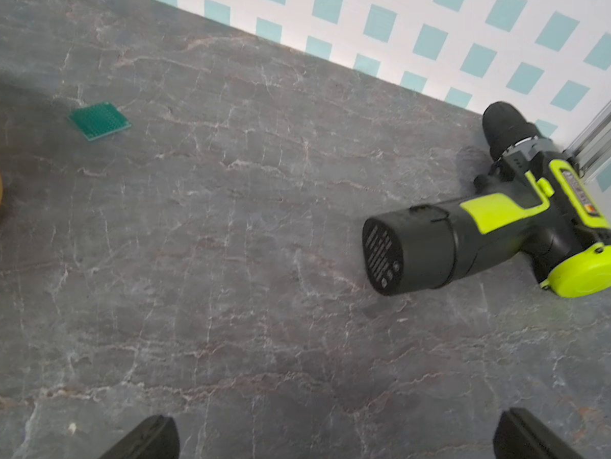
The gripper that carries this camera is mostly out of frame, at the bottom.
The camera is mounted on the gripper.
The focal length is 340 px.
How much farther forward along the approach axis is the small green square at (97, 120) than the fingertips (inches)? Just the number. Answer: 7.6
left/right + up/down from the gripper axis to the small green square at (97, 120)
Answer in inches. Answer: left 6.8; up 2.1
